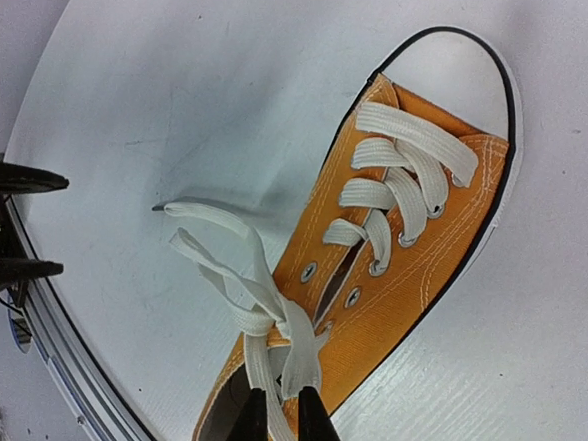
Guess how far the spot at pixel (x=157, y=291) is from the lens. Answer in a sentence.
I'd say 251 mm.
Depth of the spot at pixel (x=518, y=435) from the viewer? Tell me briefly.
Roughly 139 mm from the viewpoint.
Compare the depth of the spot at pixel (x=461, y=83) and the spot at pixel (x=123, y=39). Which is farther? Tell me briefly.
Farther: the spot at pixel (x=123, y=39)
